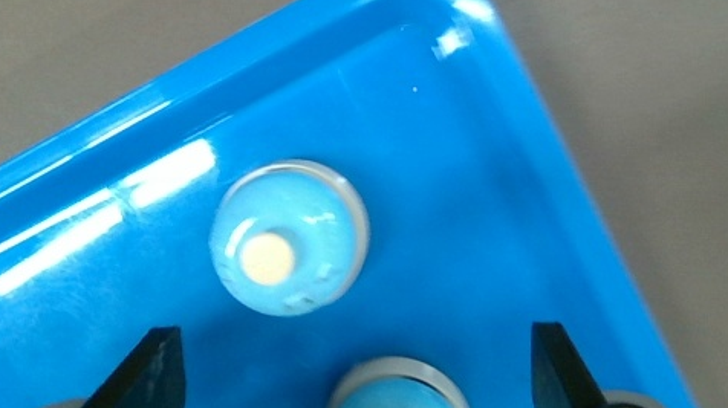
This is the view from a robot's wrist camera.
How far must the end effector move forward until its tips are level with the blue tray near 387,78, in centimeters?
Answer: approx. 9.7 centimeters
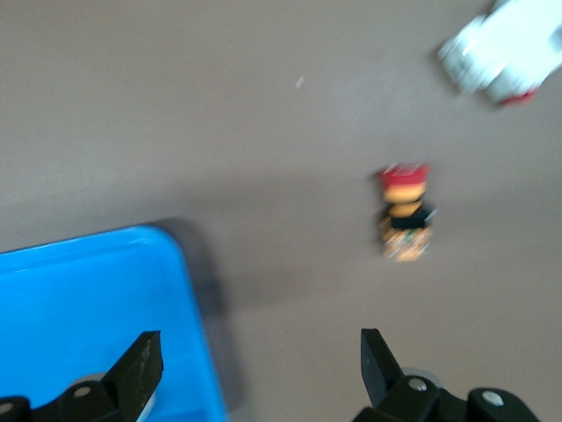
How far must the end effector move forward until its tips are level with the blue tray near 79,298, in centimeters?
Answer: approx. 18.1 centimeters
